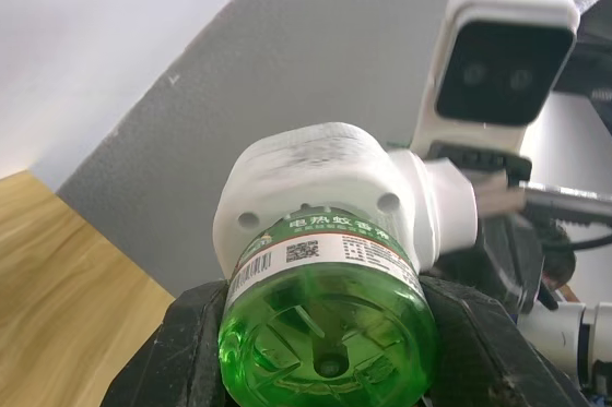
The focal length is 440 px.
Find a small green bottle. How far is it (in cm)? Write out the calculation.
Position in the image: (329, 335)
Opposite edges: (223, 321), (433, 321)
Size in the image = 433 - 223 = 210 px
Actual size ~ 3.8 cm
Distance from the camera = focal length * actual size / size in the image = 440 * 3.8 / 210 = 8.0 cm
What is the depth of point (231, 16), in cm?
63.8
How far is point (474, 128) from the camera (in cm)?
18.1
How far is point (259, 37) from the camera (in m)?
0.66
